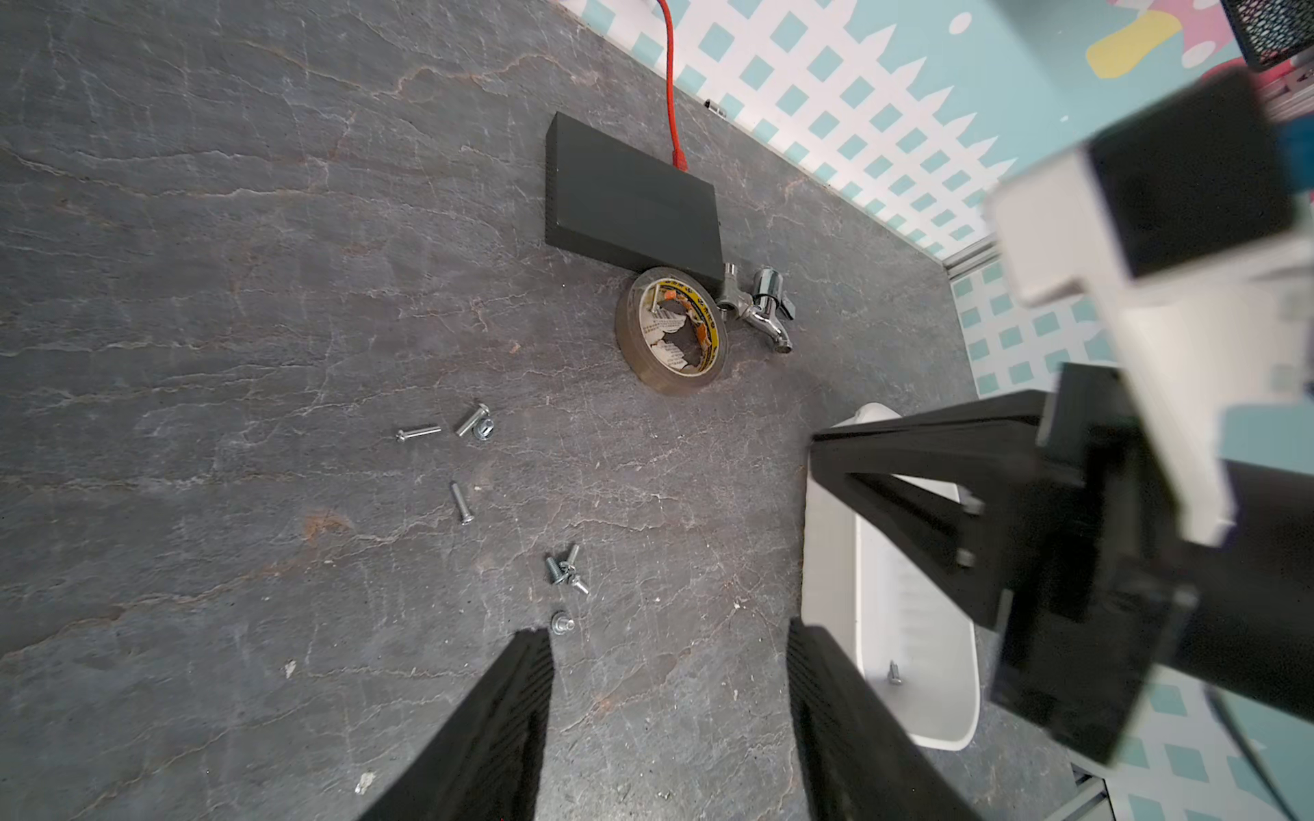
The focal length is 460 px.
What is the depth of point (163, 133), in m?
0.23
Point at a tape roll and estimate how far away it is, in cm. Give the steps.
Position in the image: (673, 340)
Opposite edges: (628, 290), (715, 377)
Size in pixels = √((715 − 628)² + (377 − 290)²) = 123 px
Real size ≈ 9.7 cm
Distance = focal length × real size ÷ size in pixels = 460 × 9.7 ÷ 123 = 36.3 cm
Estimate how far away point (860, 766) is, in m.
0.06
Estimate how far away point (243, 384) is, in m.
0.22
